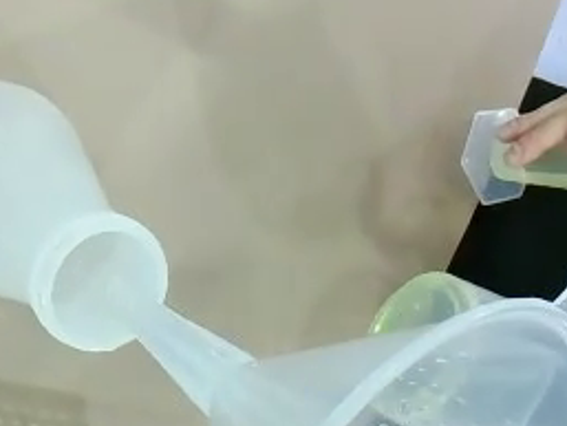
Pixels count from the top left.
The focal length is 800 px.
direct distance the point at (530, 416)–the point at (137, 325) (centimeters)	13.8
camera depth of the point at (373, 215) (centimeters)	55.4
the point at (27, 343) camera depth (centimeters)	42.8
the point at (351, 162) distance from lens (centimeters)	53.0
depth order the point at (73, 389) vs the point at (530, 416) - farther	point at (73, 389)
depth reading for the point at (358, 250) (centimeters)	55.5
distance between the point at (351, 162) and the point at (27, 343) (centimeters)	24.0
